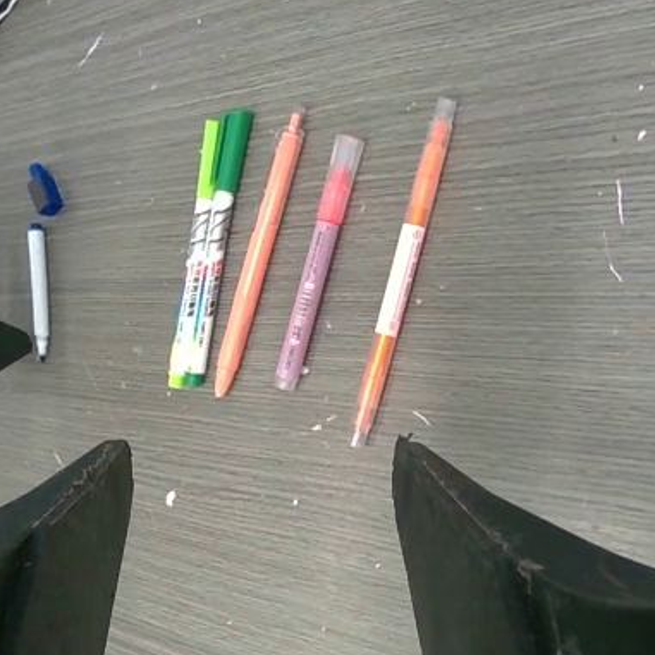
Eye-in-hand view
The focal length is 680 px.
Would a gripper starting at the left edge of the image have less or more risk of hitting the white pen at <36, 234> than one at the right edge?
Answer:
more
If a left-to-right scan line sweeps across the photo, does it pass the gripper before or after the orange pen at <403, 272>?
Answer:
before
Seen from the camera, does reaching the green cap at <238, 121> from its left put the hand between the orange pen at <403, 272> and the green cap at <238, 121>?
Answer:
no
After trading the spots of the green cap at <238, 121> and the white pen at <36, 234>, which way would the white pen at <36, 234> have moved in the picture, left or right?
Answer:
right
